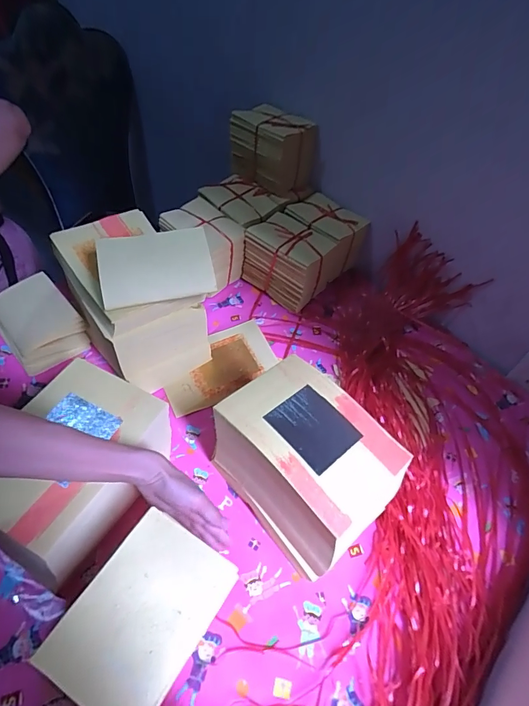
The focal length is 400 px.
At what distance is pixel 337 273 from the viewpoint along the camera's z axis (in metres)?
0.917

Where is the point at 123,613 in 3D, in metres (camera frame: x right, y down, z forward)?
(-0.138, 0.254, 0.389)

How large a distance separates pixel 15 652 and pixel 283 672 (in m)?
0.326

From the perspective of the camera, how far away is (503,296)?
74.2 cm

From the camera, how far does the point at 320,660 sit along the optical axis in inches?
19.89

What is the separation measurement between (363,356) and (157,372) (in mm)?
395

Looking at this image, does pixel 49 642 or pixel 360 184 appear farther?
pixel 360 184

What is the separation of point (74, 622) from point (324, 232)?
0.755 m

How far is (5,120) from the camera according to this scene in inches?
22.61

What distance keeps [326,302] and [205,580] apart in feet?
2.042

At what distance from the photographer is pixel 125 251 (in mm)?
627

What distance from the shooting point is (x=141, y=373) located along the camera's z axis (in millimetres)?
672

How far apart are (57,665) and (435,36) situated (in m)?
1.102

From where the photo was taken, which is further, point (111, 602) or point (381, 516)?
point (381, 516)

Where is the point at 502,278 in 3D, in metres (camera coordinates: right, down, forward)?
(0.439, -0.136, 0.734)

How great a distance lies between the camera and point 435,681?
48.2 centimetres

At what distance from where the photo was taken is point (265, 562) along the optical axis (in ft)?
1.875

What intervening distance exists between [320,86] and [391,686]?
1.049 meters

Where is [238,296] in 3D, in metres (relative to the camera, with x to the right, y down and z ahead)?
(-0.057, -0.126, 0.895)

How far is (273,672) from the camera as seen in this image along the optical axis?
0.496m

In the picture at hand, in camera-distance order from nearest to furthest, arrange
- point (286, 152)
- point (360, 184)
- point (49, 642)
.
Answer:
point (49, 642) < point (286, 152) < point (360, 184)

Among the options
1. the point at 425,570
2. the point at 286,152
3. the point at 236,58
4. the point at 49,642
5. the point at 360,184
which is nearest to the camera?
the point at 49,642

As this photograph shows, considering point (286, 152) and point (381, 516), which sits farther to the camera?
point (286, 152)
